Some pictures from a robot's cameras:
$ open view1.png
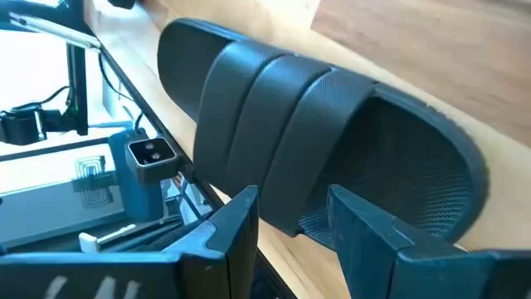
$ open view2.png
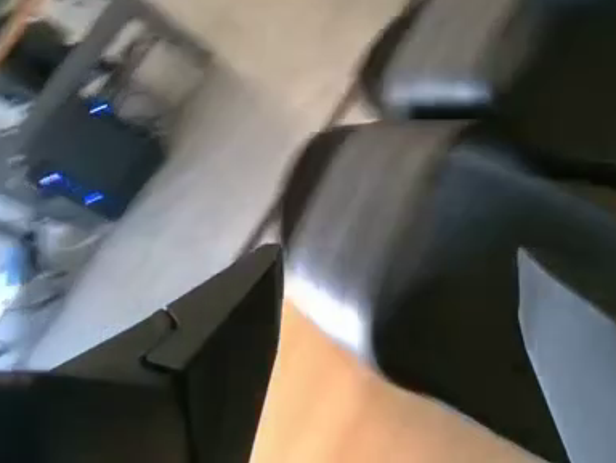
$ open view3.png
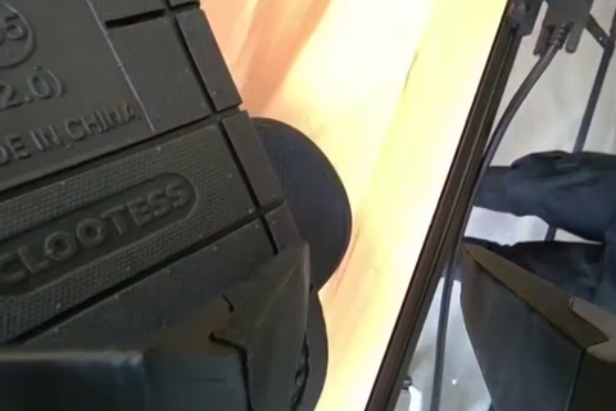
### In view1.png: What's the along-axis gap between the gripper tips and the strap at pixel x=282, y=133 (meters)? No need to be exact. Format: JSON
{"estimate_m": 0.04}

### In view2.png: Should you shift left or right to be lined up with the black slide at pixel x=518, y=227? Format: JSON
{"estimate": "right"}

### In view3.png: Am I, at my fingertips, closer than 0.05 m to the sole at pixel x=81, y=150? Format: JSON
{"estimate": false}

